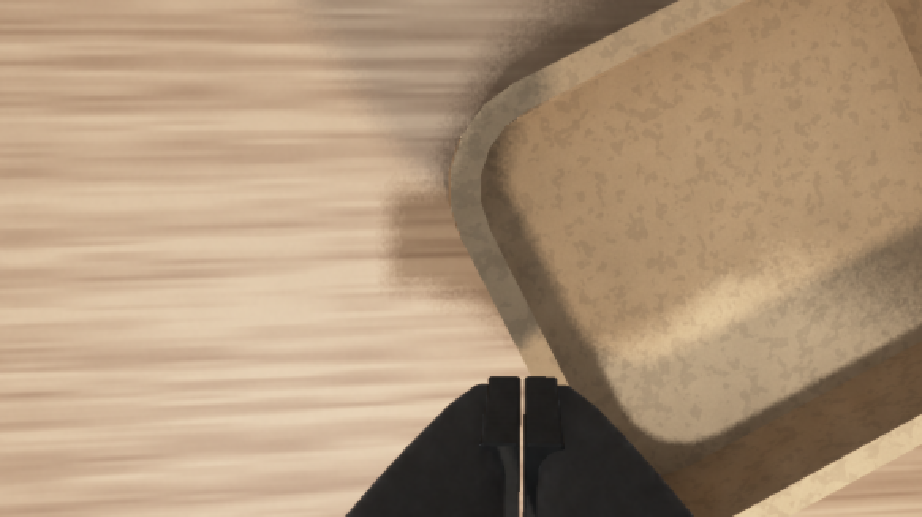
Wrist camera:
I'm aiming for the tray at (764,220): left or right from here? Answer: It's right for the tray at (764,220).
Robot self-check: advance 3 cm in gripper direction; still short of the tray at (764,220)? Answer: yes
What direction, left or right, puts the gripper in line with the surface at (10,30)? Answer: Left, as far as I can tell.
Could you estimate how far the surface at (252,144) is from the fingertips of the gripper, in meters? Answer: About 0.104 m.
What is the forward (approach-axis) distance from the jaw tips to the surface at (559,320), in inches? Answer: Estimated 2.2 in.
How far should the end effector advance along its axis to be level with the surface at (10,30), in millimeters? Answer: About 50 mm.
